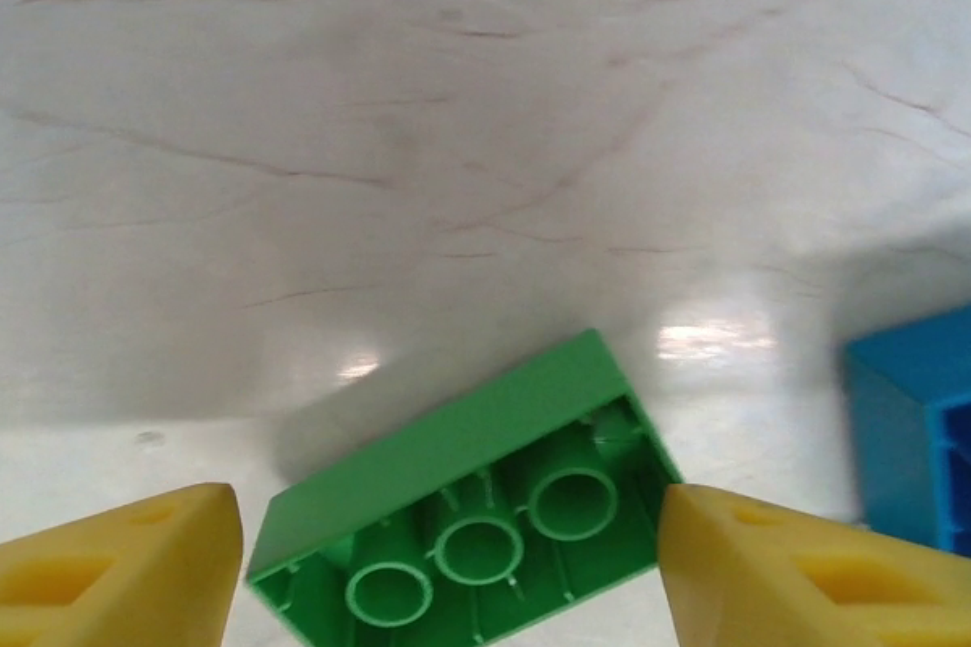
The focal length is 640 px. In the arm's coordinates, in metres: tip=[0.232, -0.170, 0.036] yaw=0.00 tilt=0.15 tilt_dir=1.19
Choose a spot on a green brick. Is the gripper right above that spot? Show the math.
Green brick: at (508, 507)
Spot straight below the gripper: (449, 518)
Error right in the picture ~ 0.010 m
Error up in the picture ~ 0.000 m
Picture right, in the arm's axes = (cos(yaw), sin(yaw)) = (cos(0.00), sin(0.00)) = (1.000, 0.000)
Picture up, in the arm's axes = (-sin(yaw), cos(yaw)) = (0.000, 1.000)
Move = error right * picture right + error up * picture up = 0.010 * (1.000, 0.000) + 0.000 * (0.000, 1.000) = (0.010, 0.000) m
Goal = tip + move = (0.232, -0.170) + (0.010, 0.000) = (0.242, -0.170) m
Distance to move = sqrt(0.010**2 + 0.000**2) = 0.010 m
Lined up (within 0.02 m)? 0.010 < 0.02, so yes
